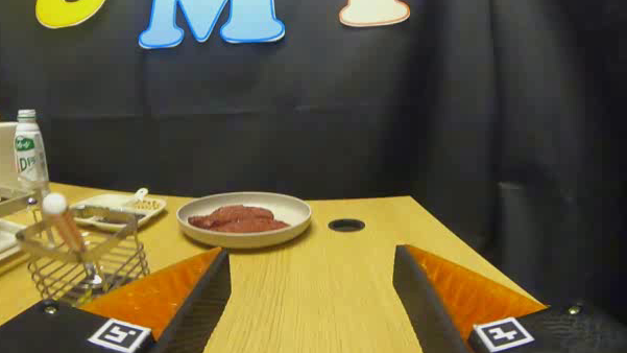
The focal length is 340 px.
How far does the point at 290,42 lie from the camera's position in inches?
26.76

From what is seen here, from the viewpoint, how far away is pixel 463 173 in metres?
0.715

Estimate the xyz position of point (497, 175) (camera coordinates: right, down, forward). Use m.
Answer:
(0.411, 0.014, 0.695)

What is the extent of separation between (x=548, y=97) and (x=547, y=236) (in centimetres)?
32.3

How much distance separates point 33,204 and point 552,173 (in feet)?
3.150

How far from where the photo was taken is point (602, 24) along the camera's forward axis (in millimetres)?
390

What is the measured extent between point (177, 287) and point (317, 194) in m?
0.632

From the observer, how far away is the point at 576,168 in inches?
20.12

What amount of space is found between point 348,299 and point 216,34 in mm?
655

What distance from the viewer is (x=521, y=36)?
56.3 centimetres

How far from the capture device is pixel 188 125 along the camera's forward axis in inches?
27.75

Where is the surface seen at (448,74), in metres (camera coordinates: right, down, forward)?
(0.296, -0.245, 0.673)

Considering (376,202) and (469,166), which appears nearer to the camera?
(376,202)

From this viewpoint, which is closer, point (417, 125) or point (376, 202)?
point (376, 202)

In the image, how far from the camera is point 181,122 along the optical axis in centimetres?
70.3

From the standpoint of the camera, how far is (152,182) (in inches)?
28.50

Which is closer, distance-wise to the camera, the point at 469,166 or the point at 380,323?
the point at 380,323

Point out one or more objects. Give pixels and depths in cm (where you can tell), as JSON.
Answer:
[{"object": "small bottle", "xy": [31, 148], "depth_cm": 43.3}, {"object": "wire basket", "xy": [86, 264]}, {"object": "spoon", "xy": [64, 222]}, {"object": "shallow bowl", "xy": [244, 217], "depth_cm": 49.9}]
